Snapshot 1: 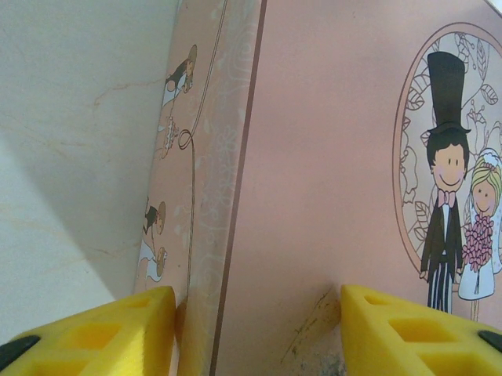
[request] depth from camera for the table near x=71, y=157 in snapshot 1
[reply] In camera coordinates, the table near x=71, y=157 in snapshot 1 has a depth of 13 cm.
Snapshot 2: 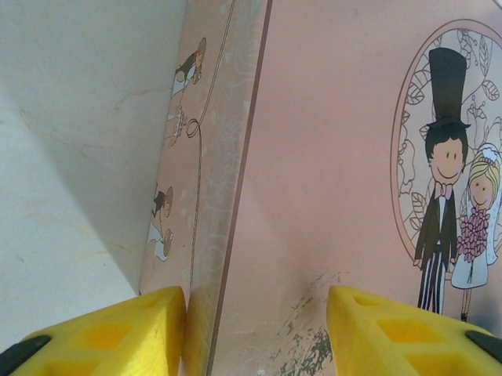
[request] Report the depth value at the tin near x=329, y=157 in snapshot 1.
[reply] The camera is separated from the tin near x=329, y=157 in snapshot 1 by 9 cm.
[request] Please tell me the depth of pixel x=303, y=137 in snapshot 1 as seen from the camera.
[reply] Seen from the camera, pixel x=303, y=137 in snapshot 1 lies at a depth of 9 cm.
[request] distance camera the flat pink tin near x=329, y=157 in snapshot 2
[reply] From where the picture was taken, the flat pink tin near x=329, y=157 in snapshot 2 is about 9 cm away.
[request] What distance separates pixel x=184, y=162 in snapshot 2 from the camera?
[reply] Pixel x=184, y=162 in snapshot 2 lies at roughly 11 cm from the camera.
